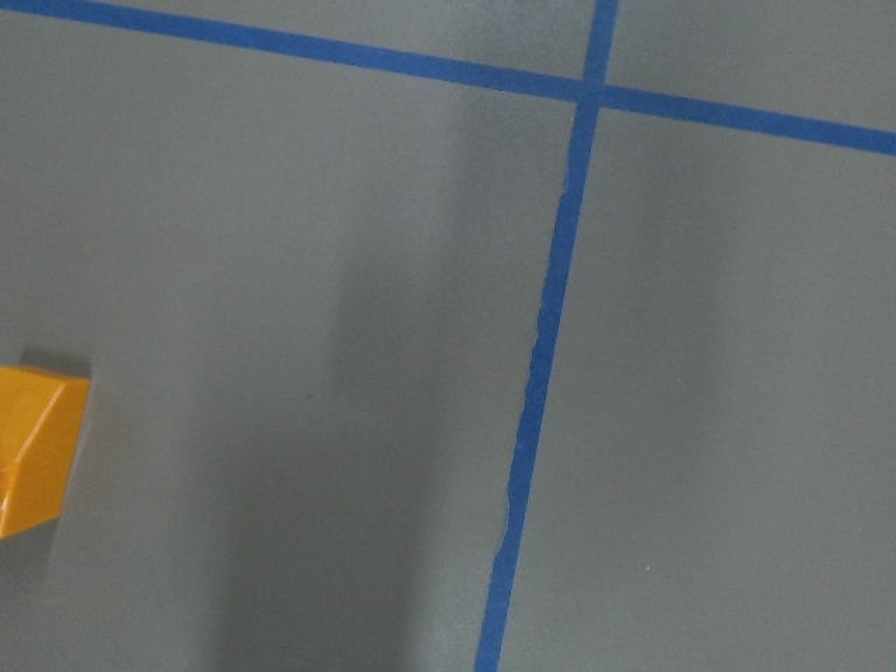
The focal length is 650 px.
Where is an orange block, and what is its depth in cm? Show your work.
Pixel: (42, 402)
Edge pixels: (44, 371), (44, 521)
Span in pixels = 521 - 371 = 150 px
Actual span: about 6.6 cm
Distance from the camera = focal length * actual span / span in pixels = 650 * 6.6 / 150 = 28.6 cm
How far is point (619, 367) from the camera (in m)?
0.284
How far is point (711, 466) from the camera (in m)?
0.282
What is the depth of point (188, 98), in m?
0.290
